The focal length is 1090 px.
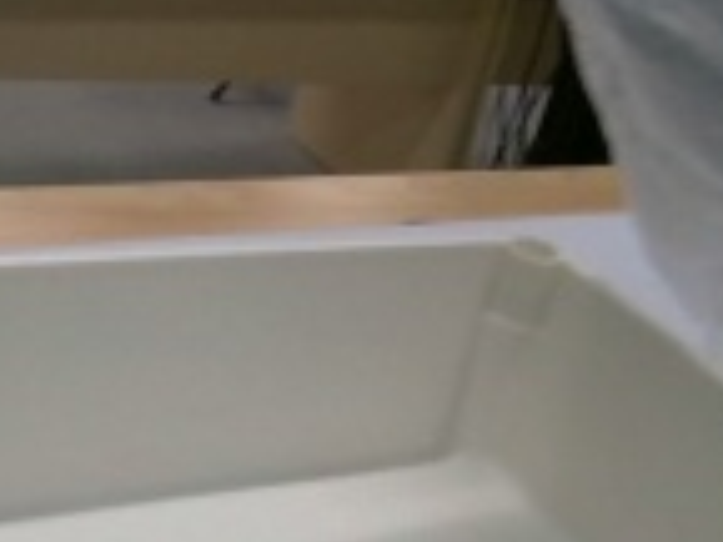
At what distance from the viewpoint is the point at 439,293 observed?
36.7cm

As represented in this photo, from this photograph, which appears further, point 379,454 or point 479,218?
point 479,218

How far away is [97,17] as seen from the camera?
1680mm

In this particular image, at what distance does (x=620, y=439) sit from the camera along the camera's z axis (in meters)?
0.351

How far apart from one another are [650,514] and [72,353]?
178mm

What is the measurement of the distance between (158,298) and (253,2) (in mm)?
1595

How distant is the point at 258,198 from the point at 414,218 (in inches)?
3.55

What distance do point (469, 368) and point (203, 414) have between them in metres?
0.100

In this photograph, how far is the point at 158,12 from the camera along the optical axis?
1.740 meters

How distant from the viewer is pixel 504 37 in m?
2.137

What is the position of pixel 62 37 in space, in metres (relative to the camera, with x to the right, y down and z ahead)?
(-0.464, -0.361, 1.660)

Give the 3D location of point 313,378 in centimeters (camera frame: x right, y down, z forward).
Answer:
(-1.6, 3.5, 35.3)

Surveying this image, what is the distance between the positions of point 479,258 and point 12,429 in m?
0.161

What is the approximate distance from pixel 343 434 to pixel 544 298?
8.0 centimetres

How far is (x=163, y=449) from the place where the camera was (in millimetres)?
333

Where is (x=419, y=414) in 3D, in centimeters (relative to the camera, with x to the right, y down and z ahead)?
(1.8, 5.0, 38.5)

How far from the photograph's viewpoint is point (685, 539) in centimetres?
33.0

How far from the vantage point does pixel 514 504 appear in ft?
1.239

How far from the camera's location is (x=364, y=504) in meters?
0.358
